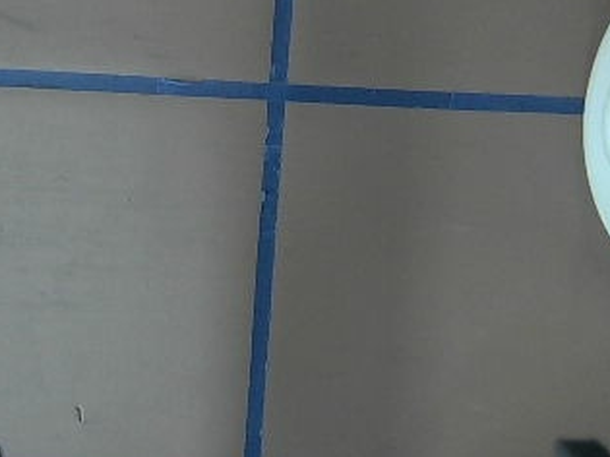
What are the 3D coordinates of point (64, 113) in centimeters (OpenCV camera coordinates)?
(-13.3, -6.4, 48.5)

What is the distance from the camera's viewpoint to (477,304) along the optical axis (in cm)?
54.4

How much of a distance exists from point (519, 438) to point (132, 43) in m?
0.328

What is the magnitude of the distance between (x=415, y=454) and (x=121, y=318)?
0.194 metres

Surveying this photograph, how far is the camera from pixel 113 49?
48.0cm

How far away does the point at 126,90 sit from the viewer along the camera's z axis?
48.7 centimetres

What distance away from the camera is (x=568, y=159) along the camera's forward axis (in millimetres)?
530

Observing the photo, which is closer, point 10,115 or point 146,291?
point 10,115

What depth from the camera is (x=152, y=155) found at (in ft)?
1.632

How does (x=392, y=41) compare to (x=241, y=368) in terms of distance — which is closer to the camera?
(x=392, y=41)

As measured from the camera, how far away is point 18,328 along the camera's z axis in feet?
1.678

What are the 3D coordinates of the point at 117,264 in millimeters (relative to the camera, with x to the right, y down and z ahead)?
(-108, 21, 510)

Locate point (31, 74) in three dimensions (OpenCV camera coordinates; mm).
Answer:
(-150, -84, 477)

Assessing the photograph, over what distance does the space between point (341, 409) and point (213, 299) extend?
0.335 ft

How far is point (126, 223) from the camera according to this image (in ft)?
1.657

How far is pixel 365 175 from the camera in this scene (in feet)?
1.695

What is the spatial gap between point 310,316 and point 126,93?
0.168 metres

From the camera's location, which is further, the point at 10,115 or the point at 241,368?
the point at 241,368

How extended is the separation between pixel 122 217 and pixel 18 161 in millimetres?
67

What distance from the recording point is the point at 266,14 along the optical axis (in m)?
0.487

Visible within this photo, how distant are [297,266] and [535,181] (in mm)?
145
